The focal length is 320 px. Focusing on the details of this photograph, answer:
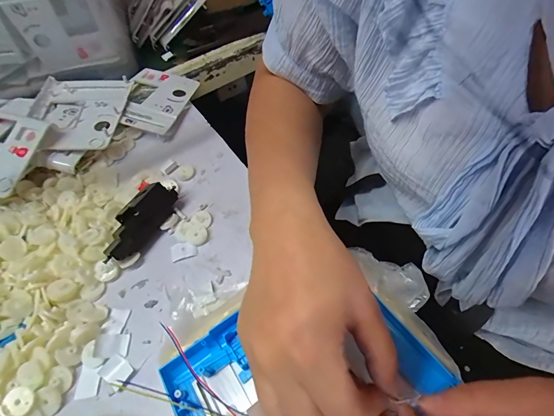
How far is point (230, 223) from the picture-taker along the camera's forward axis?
36.1 centimetres

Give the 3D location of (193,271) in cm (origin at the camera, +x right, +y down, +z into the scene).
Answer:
(-8.6, 6.6, 33.1)

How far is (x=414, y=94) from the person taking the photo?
0.704 feet

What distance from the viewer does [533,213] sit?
0.169 meters

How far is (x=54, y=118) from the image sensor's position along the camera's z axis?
44.5 cm

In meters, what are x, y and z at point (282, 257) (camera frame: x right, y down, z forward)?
(0.003, 0.028, 0.186)

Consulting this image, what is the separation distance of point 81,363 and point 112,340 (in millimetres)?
31

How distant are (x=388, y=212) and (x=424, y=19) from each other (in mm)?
199

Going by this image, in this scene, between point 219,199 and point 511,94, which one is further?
point 219,199

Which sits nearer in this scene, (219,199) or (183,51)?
(219,199)

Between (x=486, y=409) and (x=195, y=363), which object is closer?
(x=486, y=409)

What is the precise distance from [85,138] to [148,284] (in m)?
0.230

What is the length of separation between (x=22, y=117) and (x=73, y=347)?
1.005ft

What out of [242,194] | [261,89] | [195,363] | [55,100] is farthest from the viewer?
[55,100]

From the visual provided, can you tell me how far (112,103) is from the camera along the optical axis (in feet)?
1.515

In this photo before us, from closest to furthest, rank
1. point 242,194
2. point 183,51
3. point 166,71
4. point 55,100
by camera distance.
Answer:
point 242,194 < point 55,100 < point 166,71 < point 183,51

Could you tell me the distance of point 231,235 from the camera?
0.350 metres

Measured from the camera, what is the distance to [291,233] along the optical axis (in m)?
0.194

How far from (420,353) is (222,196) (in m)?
0.258

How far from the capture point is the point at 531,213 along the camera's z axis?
170mm

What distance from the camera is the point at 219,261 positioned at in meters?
0.333

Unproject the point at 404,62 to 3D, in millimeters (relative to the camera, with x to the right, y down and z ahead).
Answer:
(85, -97, 216)

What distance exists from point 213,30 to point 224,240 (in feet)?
1.610
